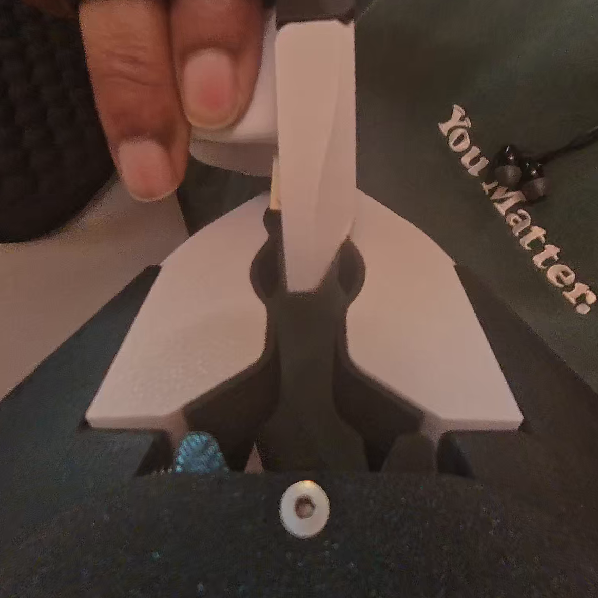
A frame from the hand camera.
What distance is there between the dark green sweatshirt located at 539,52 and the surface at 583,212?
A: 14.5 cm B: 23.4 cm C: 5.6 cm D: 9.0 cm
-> D
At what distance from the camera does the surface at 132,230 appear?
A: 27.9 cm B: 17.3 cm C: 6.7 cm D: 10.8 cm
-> A
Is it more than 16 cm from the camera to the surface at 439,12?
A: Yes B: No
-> A
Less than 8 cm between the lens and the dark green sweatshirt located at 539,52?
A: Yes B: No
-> B
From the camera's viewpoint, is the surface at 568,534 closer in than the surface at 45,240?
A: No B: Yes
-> B
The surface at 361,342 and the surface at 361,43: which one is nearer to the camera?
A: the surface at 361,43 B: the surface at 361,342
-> B
